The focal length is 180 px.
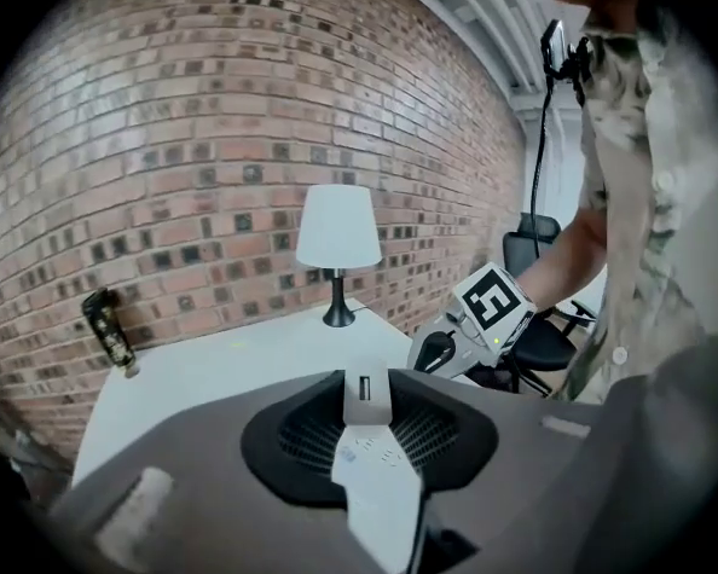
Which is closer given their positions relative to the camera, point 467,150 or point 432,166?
point 432,166

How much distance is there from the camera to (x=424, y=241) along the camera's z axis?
0.797 metres

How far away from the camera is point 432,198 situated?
735mm

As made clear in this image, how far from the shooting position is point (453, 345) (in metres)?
0.222

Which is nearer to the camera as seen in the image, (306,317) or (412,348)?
(412,348)

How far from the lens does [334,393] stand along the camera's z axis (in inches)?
3.52

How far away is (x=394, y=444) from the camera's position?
206 millimetres

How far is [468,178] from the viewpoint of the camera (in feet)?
2.801

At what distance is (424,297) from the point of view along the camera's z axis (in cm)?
94.7

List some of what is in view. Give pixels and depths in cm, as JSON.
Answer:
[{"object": "white-shaded lamp", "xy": [340, 226], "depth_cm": 36.3}]

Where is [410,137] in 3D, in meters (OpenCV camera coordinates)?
(0.197, -0.575, 0.565)

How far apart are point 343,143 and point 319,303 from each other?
51.1 cm

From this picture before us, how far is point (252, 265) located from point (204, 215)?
17.1 cm

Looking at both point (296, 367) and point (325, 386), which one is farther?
point (296, 367)

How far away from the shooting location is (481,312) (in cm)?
17.9

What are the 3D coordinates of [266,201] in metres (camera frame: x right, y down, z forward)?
(-0.235, -0.217, 0.407)

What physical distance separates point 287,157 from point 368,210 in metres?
0.261

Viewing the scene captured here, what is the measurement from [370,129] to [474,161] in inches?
31.00
